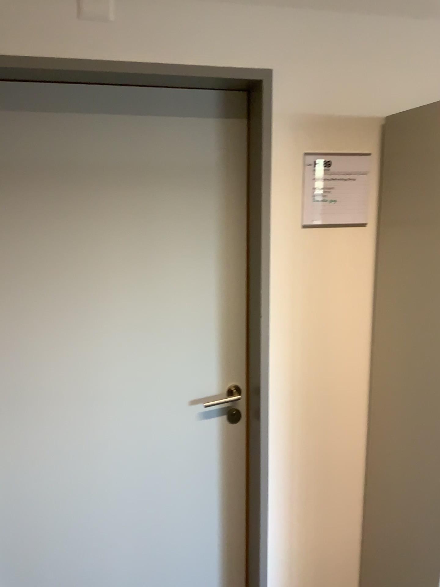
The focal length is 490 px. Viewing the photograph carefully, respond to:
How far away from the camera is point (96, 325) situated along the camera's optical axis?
5.03 feet

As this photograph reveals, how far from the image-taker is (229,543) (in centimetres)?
176

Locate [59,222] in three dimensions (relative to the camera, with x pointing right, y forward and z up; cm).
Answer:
(-47, 146, 19)

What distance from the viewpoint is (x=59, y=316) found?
1.50 meters

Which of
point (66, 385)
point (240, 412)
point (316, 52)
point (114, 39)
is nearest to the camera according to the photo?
point (114, 39)

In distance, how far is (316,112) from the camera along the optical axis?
1441 mm

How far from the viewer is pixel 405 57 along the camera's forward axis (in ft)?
4.83

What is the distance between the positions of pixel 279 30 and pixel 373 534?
1.60 metres

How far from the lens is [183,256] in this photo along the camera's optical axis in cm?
156

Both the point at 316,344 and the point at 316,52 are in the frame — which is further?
the point at 316,344

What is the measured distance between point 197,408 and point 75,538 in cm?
59

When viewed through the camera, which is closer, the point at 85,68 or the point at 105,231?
the point at 85,68

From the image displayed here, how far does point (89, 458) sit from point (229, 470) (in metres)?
0.48

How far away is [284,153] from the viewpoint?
4.74ft

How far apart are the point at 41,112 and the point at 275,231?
757 mm

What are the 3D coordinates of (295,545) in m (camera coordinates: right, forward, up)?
(0.26, 1.68, -0.89)

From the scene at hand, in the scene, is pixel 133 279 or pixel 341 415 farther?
pixel 341 415

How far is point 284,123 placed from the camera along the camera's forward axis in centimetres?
143

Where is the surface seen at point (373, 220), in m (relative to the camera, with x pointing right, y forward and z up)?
(0.48, 1.51, 0.21)

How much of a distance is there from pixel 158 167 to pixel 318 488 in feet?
3.88

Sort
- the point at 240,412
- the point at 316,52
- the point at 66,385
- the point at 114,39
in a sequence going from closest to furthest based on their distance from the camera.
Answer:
the point at 114,39, the point at 316,52, the point at 66,385, the point at 240,412

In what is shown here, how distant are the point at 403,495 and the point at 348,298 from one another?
601mm

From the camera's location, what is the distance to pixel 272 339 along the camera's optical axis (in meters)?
1.54
